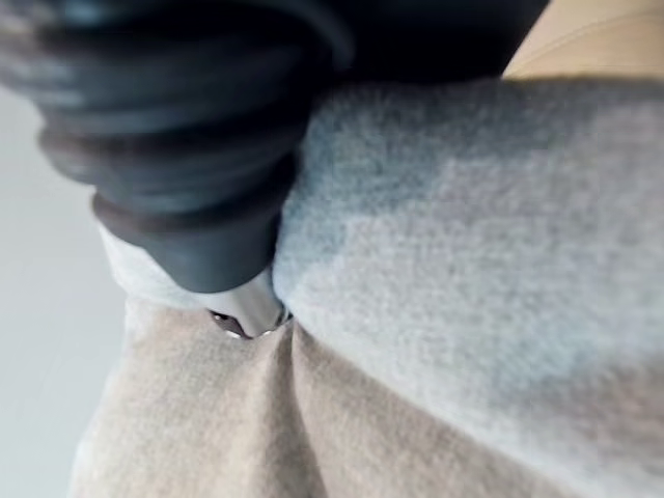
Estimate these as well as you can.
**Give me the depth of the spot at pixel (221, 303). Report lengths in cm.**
8.0 centimetres

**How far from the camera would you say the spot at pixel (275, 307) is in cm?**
9.0 centimetres

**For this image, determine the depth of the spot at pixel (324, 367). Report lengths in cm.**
8.2 centimetres

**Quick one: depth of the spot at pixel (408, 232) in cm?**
6.2 centimetres

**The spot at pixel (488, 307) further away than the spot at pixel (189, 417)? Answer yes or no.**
no

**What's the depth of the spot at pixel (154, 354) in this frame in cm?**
10.9 centimetres

